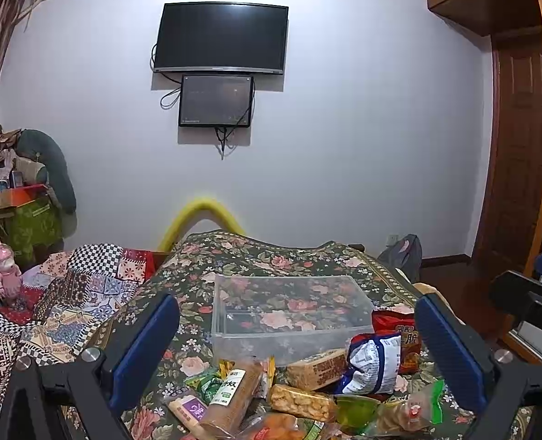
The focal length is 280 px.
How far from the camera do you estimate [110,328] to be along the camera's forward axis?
0.505 meters

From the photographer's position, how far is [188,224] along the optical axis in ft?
5.371

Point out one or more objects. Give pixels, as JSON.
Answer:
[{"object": "clear plastic bin", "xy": [288, 313]}]

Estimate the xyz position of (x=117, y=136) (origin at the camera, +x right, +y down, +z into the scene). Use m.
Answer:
(-0.913, -0.480, 1.441)

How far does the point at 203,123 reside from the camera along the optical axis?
57.24 inches

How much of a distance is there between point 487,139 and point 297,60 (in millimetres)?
1674

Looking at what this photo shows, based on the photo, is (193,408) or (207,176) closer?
(193,408)

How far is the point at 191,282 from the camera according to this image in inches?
25.29

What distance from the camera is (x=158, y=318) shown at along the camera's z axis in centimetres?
9.8

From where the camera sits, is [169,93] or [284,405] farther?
[169,93]

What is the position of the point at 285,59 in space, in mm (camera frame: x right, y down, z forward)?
(63, -898, 1399)

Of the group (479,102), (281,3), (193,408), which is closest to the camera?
(193,408)

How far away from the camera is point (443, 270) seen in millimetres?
2000

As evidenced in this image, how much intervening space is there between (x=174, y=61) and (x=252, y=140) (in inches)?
25.47

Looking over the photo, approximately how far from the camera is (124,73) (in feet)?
4.390

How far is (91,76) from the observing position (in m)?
1.301

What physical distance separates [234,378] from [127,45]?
5.800 ft

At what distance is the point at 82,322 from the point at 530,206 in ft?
8.341
